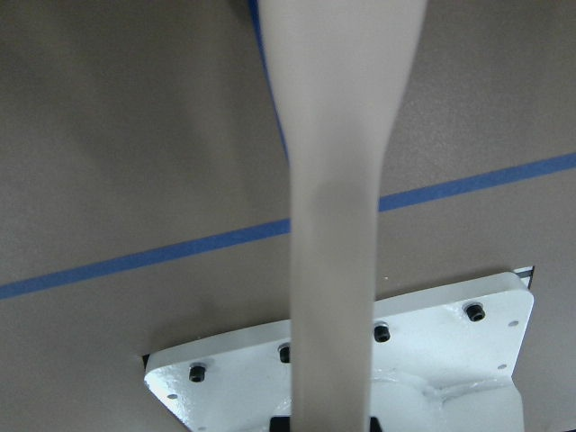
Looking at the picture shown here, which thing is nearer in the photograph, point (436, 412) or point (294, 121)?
point (294, 121)

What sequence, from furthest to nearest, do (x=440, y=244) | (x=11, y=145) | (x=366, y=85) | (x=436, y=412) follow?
(x=436, y=412) > (x=440, y=244) > (x=11, y=145) > (x=366, y=85)

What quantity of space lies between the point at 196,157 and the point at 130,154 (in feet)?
0.091

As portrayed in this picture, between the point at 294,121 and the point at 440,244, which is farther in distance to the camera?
the point at 440,244

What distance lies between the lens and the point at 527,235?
0.241m

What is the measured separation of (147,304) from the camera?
24.3cm

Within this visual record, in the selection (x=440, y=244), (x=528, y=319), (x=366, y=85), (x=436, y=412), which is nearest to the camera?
(x=366, y=85)

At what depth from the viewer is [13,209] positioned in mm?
191

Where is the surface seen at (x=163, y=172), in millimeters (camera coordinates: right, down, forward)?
(-56, -19, 187)

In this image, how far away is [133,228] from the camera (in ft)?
0.676

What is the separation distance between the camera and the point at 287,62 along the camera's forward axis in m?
0.104

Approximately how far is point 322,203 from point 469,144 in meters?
0.118

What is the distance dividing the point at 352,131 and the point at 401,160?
0.318 feet

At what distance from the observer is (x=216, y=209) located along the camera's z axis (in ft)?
0.668

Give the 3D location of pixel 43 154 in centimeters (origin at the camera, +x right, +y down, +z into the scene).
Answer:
(-10.3, -2.5, 17.5)

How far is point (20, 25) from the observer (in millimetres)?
142

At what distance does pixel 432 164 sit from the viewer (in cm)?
20.0

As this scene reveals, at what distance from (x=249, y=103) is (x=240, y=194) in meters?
0.047

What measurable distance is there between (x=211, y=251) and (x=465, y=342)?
18.7 cm

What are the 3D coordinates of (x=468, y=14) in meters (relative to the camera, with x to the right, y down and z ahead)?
(0.068, -0.075, 0.157)

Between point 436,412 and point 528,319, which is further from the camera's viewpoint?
point 436,412

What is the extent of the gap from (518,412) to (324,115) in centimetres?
32.1

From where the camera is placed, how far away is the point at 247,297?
0.819 feet
